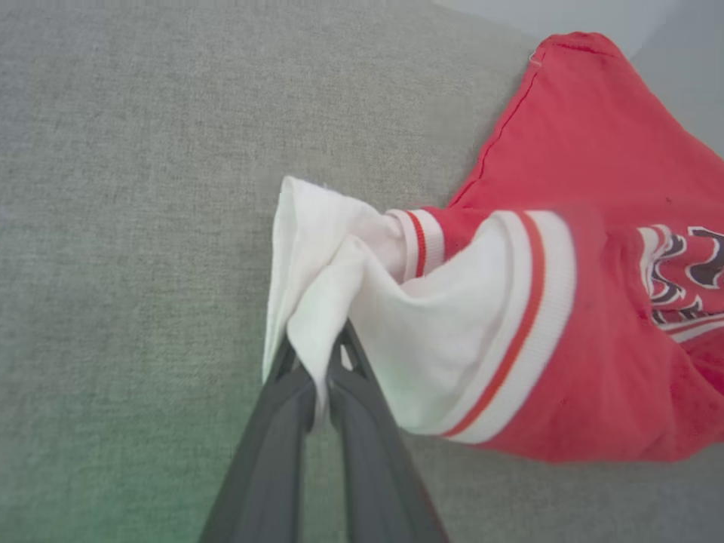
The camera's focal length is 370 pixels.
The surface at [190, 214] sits 128 millimeters from the camera.
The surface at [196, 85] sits 157 millimeters from the camera.
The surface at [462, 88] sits 219 millimeters from the camera.
